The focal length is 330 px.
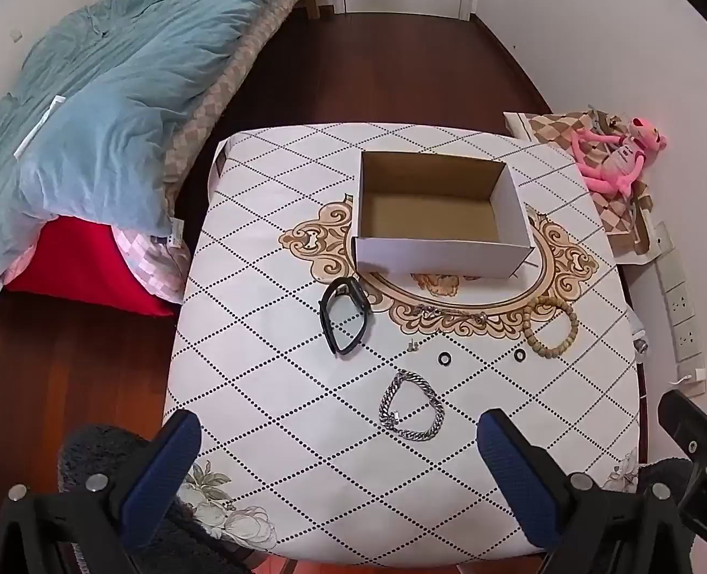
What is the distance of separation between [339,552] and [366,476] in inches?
3.40

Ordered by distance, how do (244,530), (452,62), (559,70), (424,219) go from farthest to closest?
(452,62)
(559,70)
(424,219)
(244,530)

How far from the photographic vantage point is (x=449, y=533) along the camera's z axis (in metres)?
0.250

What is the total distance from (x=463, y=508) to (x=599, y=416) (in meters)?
0.195

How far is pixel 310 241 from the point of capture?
1.285 feet

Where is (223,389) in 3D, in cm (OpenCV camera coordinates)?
(-13.6, 10.6, 31.9)

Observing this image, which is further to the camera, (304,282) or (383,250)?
(304,282)

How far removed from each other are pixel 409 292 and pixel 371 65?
4.869 feet

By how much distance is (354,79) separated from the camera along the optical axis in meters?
1.303

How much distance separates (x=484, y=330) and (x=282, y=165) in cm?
34.6

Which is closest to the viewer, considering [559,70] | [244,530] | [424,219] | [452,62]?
[244,530]

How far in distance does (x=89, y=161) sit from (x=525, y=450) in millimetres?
534

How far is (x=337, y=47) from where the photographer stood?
1.475 meters

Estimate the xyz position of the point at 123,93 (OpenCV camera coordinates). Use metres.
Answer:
(-0.340, -0.305, 0.349)

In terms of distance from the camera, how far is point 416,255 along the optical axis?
32.8 cm

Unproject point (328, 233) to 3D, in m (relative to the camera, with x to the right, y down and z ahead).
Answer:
(-0.029, -0.064, 0.395)

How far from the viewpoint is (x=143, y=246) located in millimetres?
452

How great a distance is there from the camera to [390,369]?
1.065ft

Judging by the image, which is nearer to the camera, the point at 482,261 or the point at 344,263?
the point at 482,261

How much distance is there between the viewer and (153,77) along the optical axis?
1.319 ft

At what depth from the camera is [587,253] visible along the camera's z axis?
37.8 centimetres

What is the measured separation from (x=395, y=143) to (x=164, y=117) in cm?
36.8

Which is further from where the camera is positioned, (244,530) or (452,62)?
(452,62)
